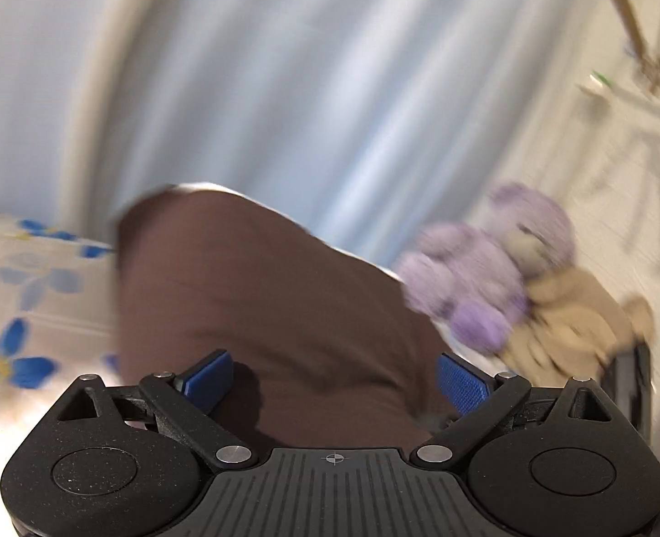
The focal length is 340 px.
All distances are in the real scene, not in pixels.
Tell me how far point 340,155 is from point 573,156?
0.534 m

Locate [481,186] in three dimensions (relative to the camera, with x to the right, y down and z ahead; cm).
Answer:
(35.4, -19.3, 72.7)

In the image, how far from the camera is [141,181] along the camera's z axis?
1.474 ft

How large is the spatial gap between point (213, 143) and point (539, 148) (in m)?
0.707

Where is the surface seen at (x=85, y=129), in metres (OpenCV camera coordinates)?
(-0.339, -0.193, 0.352)

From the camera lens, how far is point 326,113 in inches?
19.85

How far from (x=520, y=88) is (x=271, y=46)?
1.809ft

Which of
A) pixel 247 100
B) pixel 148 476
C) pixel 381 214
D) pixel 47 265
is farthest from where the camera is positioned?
pixel 381 214

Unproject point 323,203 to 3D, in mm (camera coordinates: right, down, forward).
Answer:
(-12, -115, 601)

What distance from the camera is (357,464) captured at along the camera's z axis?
0.189 feet

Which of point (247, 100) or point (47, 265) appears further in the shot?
point (247, 100)

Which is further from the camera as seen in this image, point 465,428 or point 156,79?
point 156,79

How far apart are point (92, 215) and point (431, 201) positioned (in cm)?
64.2

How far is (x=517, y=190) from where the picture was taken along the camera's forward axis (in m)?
0.565

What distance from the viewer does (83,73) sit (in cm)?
31.1

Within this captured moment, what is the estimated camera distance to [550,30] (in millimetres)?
519

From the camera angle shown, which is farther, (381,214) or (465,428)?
(381,214)

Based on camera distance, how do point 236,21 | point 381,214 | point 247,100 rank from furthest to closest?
1. point 381,214
2. point 247,100
3. point 236,21

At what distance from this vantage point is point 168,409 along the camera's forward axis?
0.243 feet

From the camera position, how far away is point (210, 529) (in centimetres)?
3.9

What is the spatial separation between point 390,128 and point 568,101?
48.6 centimetres

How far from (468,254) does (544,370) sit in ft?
0.860

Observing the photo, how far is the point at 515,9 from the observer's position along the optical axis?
47.2 centimetres
